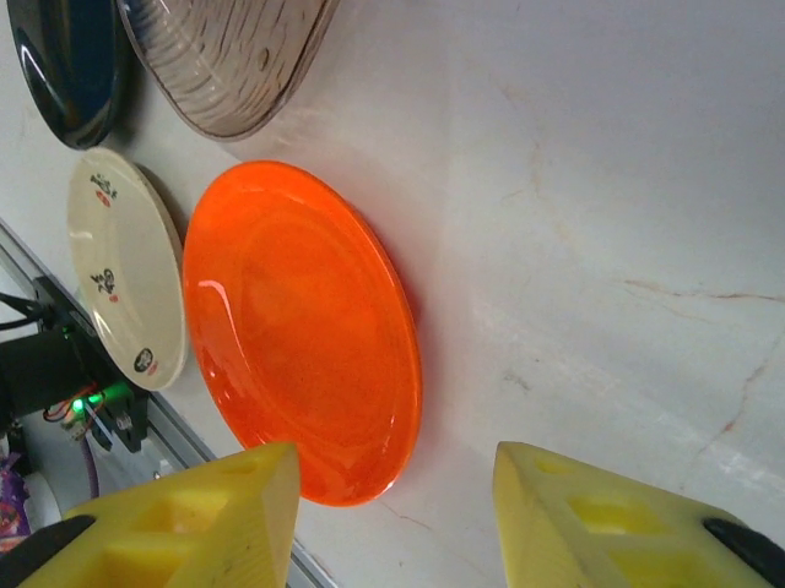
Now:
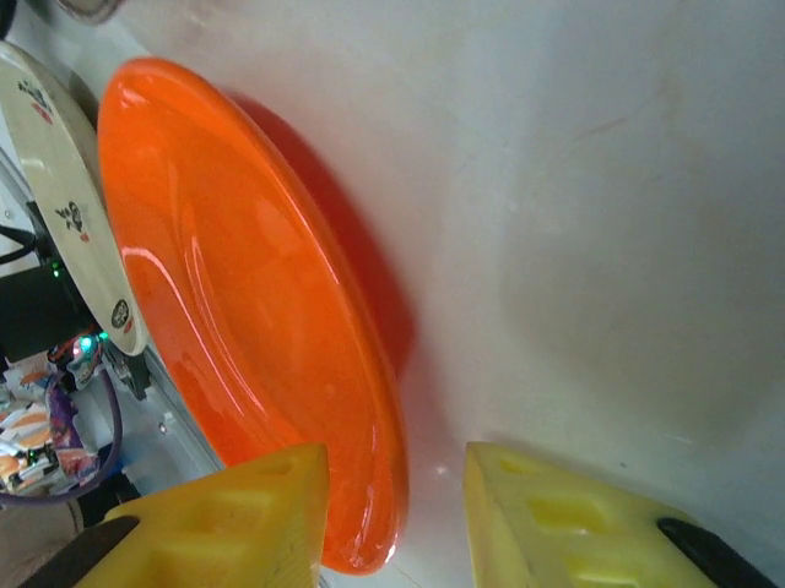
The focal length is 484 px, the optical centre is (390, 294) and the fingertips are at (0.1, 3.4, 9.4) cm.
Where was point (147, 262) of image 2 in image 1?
[211, 291]
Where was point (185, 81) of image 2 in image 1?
[286, 170]
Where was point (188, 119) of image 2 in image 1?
[276, 195]
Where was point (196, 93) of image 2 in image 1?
[294, 176]
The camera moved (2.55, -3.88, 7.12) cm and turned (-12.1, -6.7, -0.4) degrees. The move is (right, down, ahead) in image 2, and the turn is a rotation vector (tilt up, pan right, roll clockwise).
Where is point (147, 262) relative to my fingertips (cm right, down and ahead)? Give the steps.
In image 1: (211, 291)
Lens distortion: small
Without the rotation = (211, 291) rotated by (12.1, 6.7, 0.4) degrees = (270, 188)
Parallax in x = 270 - 147 = 123 px
Pixels from centre = 270 - 390 = -120 px
Depth = (focal length * move right - pixels from centre * move ahead) / parallax = (484 * 2.55 - (-120) * 7.12) / 123 = (1234.2 - (-854.4)) / 123 = 2088.6 / 123 = 17.0 cm
Right of the camera = (x - centre x) * depth / focal length = (147 - 390) * 17.0 / 484 = -8.5 cm
Down from the camera = (y - centre y) * depth / focal length = (262 - 294) * 17.0 / 484 = -1.1 cm
From the fingertips = (right, down, depth) - fingertips = (-8.5, -1.1, 17.0) - (0.1, 3.4, 9.4) = (-8.6, -4.5, 7.6) cm
Would the fingertips close on that exact spot? no
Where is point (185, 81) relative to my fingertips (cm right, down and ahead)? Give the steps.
In image 1: (286, 170)
Lens distortion: small
Without the rotation = (286, 170) rotated by (12.1, 6.7, 0.4) degrees = (340, 56)
Parallax in x = 340 - 185 = 155 px
Pixels from centre = 340 - 390 = -50 px
Depth = (focal length * move right - pixels from centre * move ahead) / parallax = (484 * 2.55 - (-50) * 7.12) / 155 = (1234.2 - (-356)) / 155 = 1590.2 / 155 = 10.3 cm
Right of the camera = (x - centre x) * depth / focal length = (185 - 390) * 10.3 / 484 = -4.4 cm
Down from the camera = (y - centre y) * depth / focal length = (81 - 294) * 10.3 / 484 = -4.5 cm
From the fingertips = (right, down, depth) - fingertips = (-4.4, -4.5, 10.3) - (0.1, 3.4, 9.4) = (-4.5, -7.9, 0.9) cm
Would the fingertips close on that exact spot? no
